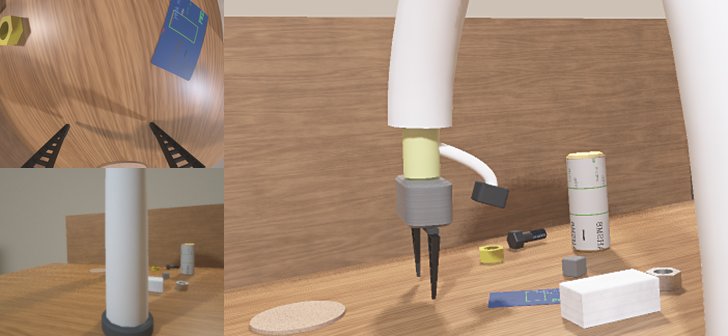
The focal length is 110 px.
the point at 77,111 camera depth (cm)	11.0
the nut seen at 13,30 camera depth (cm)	6.2
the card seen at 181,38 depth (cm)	8.2
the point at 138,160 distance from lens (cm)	14.7
